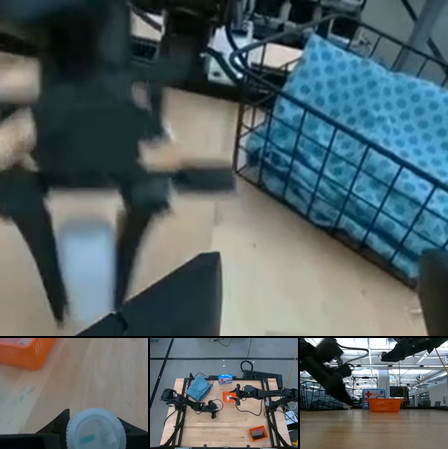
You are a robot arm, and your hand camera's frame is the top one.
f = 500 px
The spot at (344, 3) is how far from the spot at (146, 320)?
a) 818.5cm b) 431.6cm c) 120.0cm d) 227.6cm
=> d)
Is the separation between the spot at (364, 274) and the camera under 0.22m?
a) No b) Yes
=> a)
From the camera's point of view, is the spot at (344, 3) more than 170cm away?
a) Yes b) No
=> a)
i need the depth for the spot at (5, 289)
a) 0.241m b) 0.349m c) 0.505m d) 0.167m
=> b)
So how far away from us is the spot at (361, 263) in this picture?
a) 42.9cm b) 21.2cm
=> a)
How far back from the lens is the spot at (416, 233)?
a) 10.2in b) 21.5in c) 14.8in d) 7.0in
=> c)
